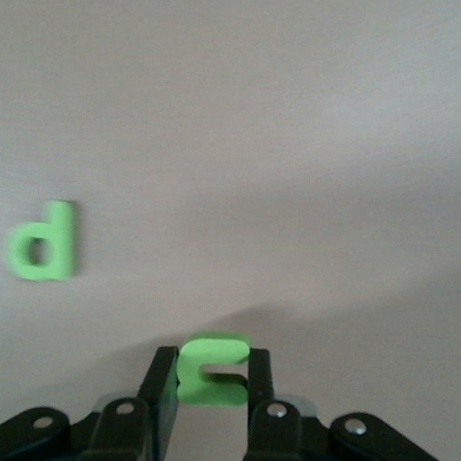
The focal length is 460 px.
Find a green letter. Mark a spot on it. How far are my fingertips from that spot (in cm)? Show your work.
Where the fingertips would meet: at (212, 388), depth ≈ 16.4 cm
Green letter: at (54, 234), depth ≈ 17.8 cm
Forward = object depth - fingertip depth = 17.8 - 16.4 = 1.4 cm
Right of the fingertips ≈ -6.2 cm
Down from the fingertips ≈ -5.5 cm
Total distance = √(forward² + right² + down²) = √(1.4² + (-6.2)² + (-5.5)²) = 8.4 cm
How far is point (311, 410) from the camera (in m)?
0.185
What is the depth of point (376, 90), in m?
0.194
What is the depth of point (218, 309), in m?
0.190
